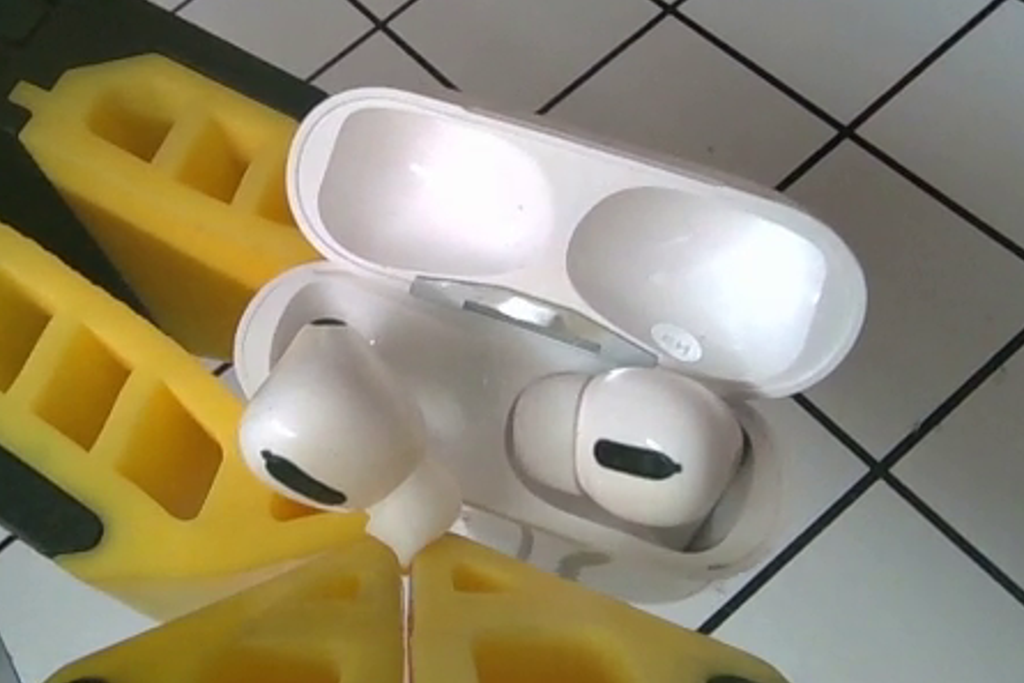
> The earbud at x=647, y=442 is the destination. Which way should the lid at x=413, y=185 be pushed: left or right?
right
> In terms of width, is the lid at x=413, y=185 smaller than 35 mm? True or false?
true
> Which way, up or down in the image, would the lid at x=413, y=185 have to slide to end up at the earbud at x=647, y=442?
down
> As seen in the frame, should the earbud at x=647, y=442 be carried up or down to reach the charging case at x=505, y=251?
up
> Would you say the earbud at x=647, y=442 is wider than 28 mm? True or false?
false
